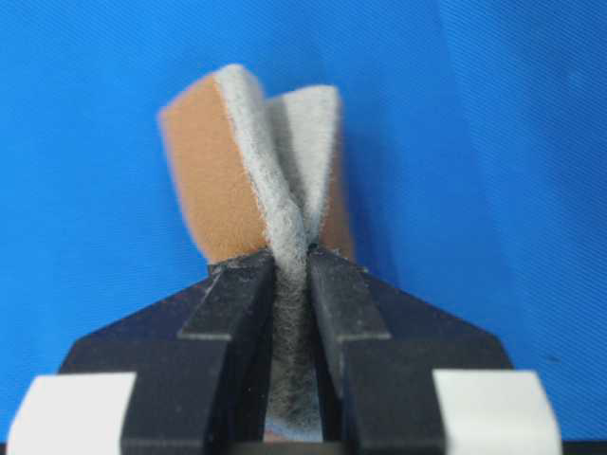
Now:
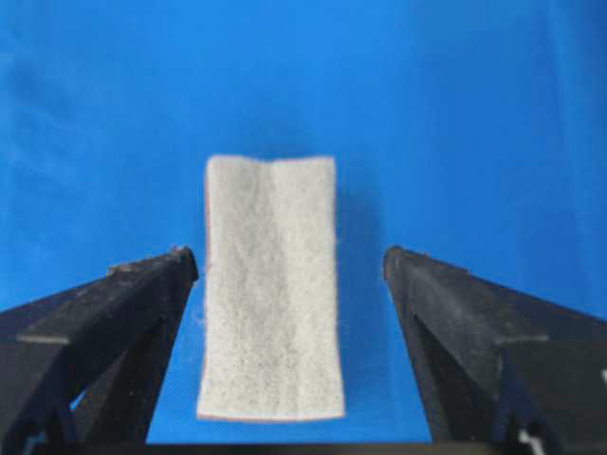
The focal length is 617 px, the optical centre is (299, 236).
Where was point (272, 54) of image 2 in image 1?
out of view
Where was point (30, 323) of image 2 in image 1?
on the gripper
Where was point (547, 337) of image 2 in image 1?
on the gripper
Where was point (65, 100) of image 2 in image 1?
out of view
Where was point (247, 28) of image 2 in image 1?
out of view
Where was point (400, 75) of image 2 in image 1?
out of view
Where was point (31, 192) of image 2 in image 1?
out of view
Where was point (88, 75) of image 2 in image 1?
out of view
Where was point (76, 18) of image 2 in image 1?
out of view
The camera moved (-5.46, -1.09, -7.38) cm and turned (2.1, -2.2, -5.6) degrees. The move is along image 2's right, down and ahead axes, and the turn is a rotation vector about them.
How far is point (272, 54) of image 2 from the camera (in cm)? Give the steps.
Same point in image 1: out of view, so can't triangulate
Estimated depth ≈ 31.1 cm
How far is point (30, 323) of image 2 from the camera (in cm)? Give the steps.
Same point in image 1: it moves with the camera, so can't triangulate
Estimated depth ≈ 9.1 cm
